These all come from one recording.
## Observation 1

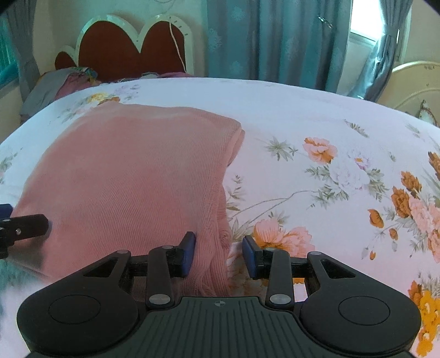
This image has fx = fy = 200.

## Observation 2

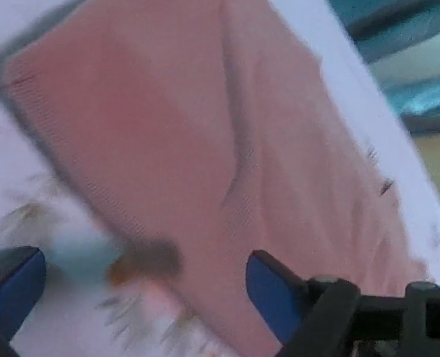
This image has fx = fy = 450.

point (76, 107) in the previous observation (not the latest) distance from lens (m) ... 0.326
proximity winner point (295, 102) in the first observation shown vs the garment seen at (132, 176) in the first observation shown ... garment seen at (132, 176) in the first observation shown
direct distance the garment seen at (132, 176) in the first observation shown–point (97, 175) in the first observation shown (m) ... 0.035
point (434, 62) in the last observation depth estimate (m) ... 1.386
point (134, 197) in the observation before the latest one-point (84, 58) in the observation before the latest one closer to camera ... point (134, 197) in the observation before the latest one
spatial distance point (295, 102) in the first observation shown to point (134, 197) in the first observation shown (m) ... 0.286
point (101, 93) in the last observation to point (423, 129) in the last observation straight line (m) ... 1.460
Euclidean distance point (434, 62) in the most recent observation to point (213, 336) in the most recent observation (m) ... 1.462
